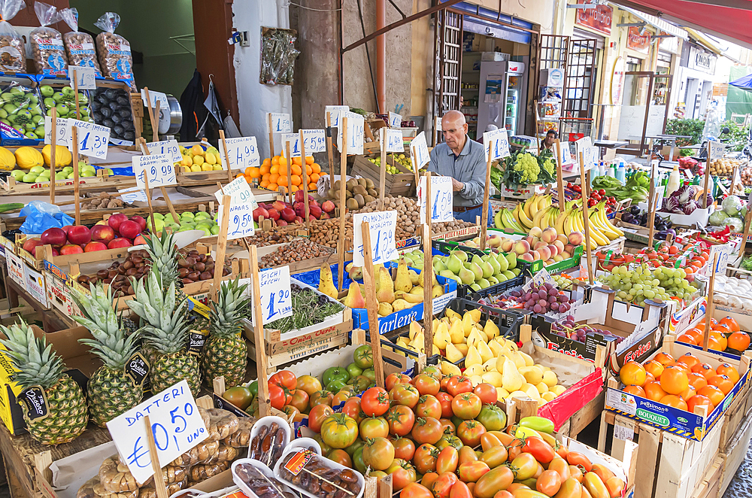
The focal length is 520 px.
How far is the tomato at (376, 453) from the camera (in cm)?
170.2
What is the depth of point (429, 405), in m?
1.91
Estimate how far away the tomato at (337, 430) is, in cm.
177.0
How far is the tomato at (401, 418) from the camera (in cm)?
184.9
